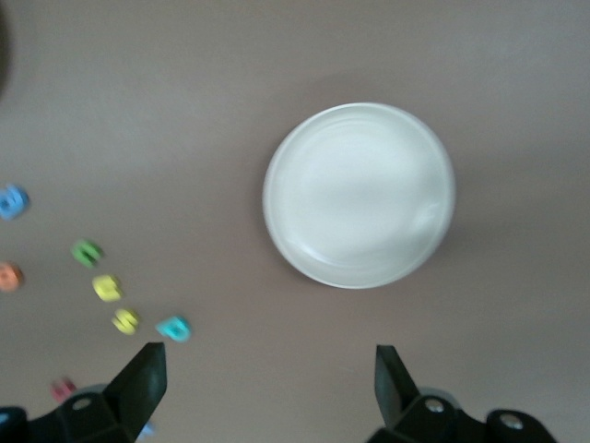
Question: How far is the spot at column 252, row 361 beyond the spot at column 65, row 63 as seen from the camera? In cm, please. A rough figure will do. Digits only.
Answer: 8

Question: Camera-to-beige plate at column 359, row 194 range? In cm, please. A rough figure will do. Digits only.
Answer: 40

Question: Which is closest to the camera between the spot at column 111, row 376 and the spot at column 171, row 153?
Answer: spot at column 171, row 153

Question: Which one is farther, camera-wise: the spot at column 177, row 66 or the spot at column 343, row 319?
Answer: spot at column 343, row 319

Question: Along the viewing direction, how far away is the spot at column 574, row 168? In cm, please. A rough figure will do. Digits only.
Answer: 40

